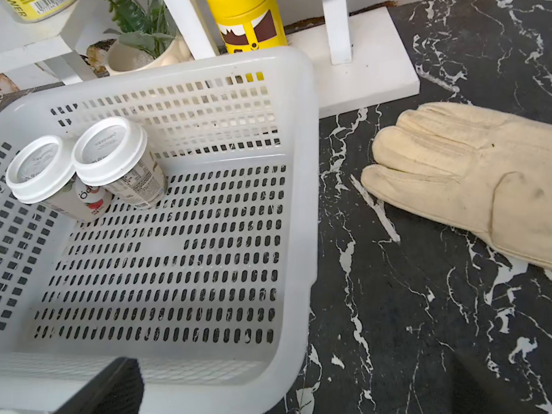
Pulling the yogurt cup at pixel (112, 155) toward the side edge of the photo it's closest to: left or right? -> left
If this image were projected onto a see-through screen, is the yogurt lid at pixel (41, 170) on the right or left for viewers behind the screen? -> right
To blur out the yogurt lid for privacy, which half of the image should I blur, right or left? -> left
